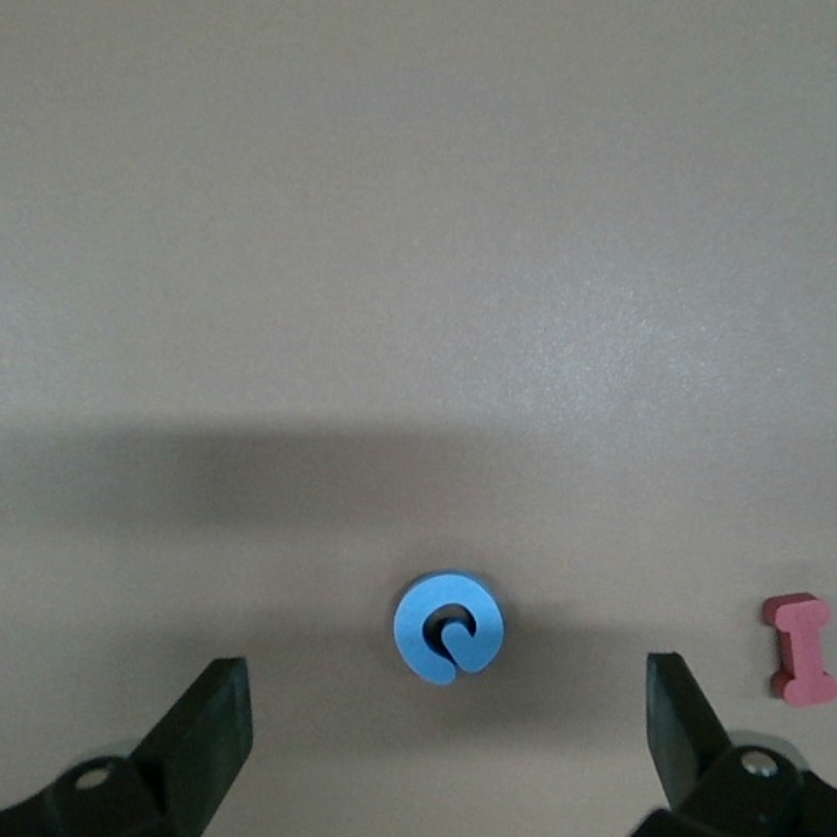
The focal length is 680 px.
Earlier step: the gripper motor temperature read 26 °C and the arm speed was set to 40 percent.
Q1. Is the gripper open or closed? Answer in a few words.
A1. It is open.

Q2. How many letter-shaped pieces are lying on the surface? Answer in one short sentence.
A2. There are two letter-shaped pieces on the surface.

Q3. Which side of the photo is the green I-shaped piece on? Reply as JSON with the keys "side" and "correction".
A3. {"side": "right", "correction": "The I-shaped piece is pinkish red, not green."}

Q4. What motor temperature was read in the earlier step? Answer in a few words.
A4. 26 °C

Q5. What's the forward offset of the blue curled letter at (x=450, y=628) from the fingertips along the tool axis, in m? Digits only.
A5. 0.033

